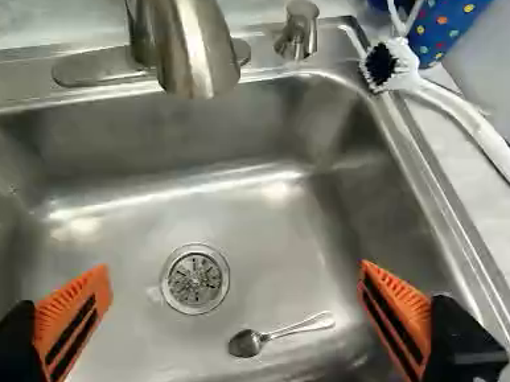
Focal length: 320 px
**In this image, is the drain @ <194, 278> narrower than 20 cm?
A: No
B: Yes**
B: Yes

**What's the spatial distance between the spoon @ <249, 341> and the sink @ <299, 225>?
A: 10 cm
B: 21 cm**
B: 21 cm

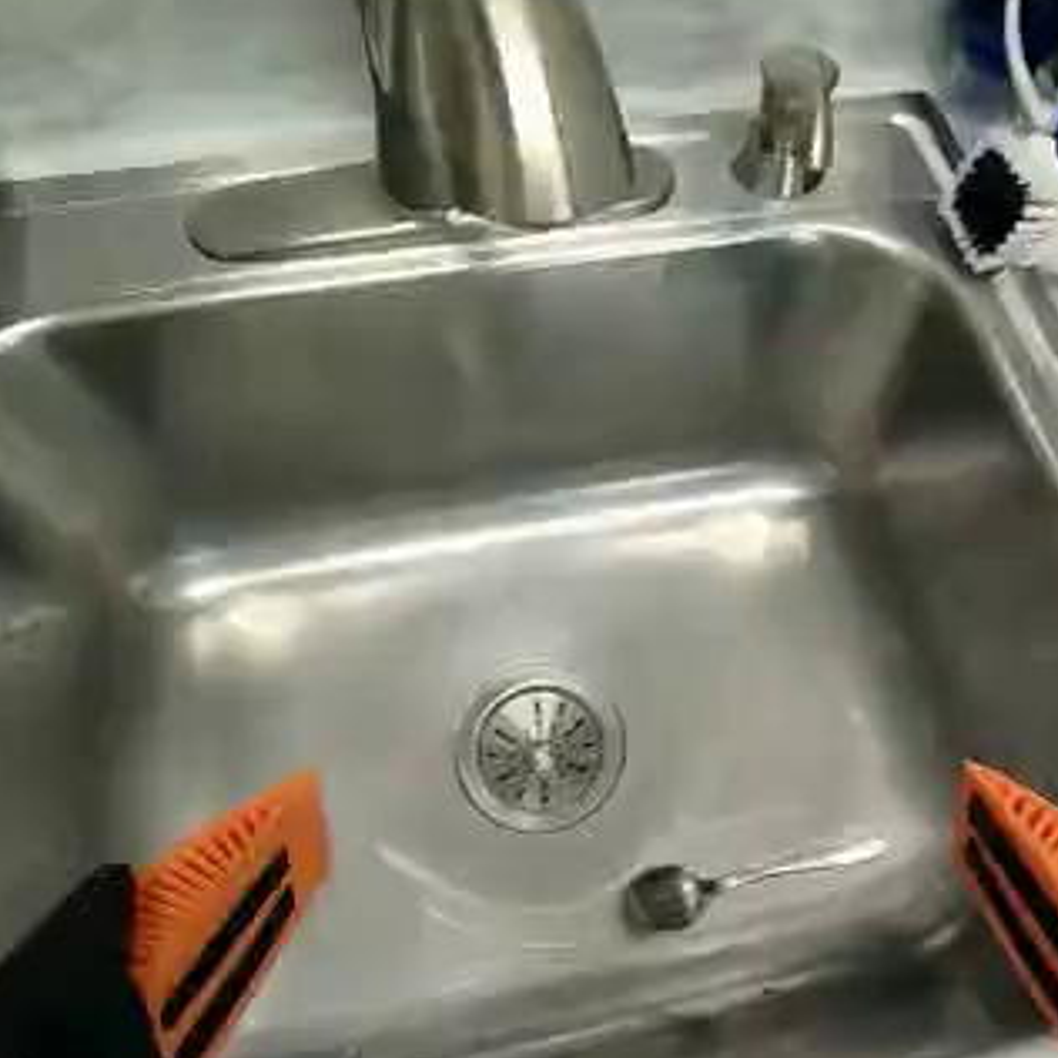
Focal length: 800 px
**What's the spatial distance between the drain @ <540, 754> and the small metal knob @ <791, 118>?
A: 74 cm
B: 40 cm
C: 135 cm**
B: 40 cm

